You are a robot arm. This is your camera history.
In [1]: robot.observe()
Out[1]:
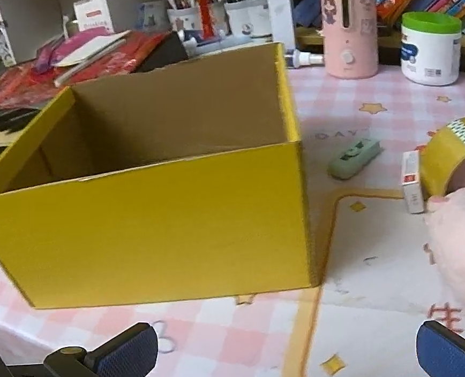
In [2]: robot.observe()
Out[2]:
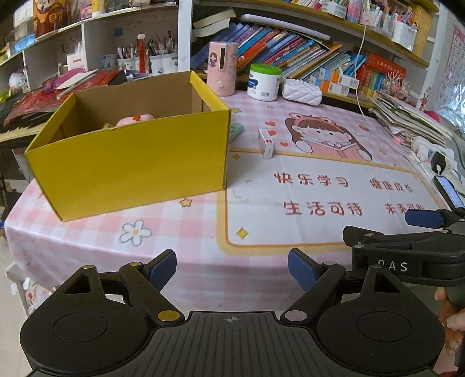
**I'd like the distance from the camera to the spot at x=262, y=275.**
23.6 centimeters

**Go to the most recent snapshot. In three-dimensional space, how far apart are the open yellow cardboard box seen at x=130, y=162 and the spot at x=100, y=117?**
22.4 centimeters

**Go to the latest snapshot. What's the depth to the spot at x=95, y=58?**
60.3 centimeters

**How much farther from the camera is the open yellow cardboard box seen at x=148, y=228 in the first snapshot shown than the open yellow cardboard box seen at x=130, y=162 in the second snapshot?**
3.8 centimeters

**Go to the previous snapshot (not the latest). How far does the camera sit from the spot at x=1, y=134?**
67.5 centimeters

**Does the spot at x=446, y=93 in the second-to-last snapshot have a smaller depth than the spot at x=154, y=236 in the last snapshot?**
no

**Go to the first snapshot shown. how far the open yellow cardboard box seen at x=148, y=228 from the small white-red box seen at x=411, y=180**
21.0 centimeters

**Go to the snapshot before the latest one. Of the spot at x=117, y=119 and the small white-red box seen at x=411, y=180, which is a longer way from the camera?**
the spot at x=117, y=119

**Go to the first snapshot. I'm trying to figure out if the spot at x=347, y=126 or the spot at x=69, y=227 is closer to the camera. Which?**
the spot at x=69, y=227

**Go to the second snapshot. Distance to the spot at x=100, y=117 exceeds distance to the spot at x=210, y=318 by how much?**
27.9 centimeters

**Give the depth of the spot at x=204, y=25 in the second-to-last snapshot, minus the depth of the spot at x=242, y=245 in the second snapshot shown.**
46.0 centimeters

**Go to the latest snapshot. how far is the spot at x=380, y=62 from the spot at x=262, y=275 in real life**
92.5 centimeters

